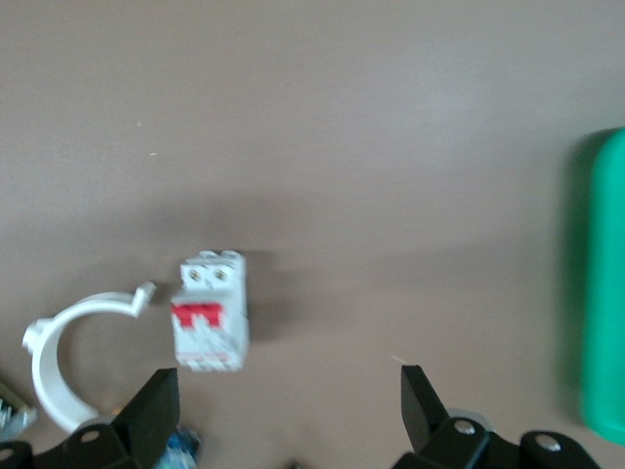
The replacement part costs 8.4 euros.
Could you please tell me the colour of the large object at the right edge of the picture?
Green
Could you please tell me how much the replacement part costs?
8.4 euros
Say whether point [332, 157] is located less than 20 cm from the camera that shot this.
no
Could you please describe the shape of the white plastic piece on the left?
Curved, like an open ring
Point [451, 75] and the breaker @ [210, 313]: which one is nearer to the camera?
the breaker @ [210, 313]
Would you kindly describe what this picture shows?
A robot's black gripper fingers are over a greyish-brown surface holding a small white device with a red part, a curved white plastic piece, a green object at the right edge and a few partly visible items near the bottom left.
